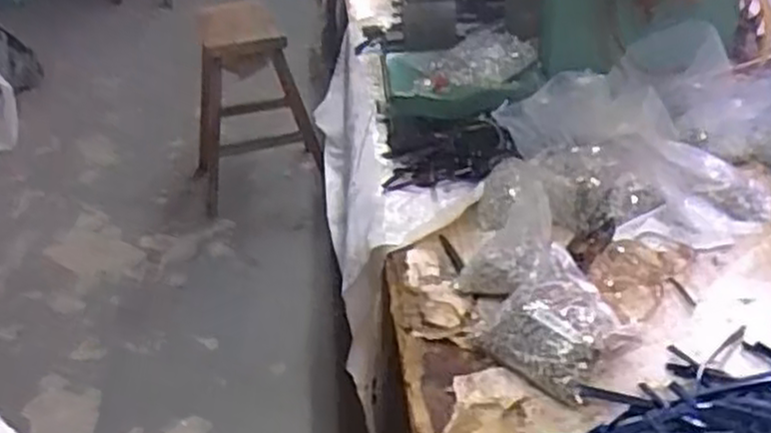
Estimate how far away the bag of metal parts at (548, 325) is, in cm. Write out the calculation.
Edge pixels: (568, 251), (488, 355)
True size ≈ 10.4 cm
Size in the image = √((568 − 488)² + (355 − 251)²) = 131 px
Focal length ≈ 780 px
Distance = focal length × true size / size in the image = 780 × 10.4 / 131 = 61.9 cm
